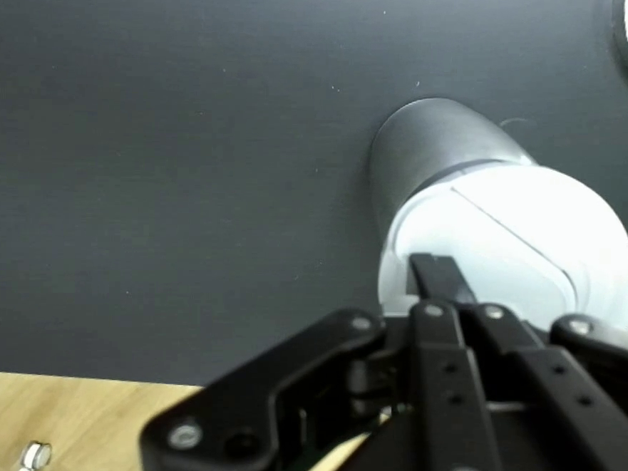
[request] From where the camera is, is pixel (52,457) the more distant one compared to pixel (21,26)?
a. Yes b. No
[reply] a
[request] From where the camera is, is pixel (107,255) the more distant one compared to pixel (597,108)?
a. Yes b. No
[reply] a
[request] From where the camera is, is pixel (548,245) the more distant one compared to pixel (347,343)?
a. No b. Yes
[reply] b
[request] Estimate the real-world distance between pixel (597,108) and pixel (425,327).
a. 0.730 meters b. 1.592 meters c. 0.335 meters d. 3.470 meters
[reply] c
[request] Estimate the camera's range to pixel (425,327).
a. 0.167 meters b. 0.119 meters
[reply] b
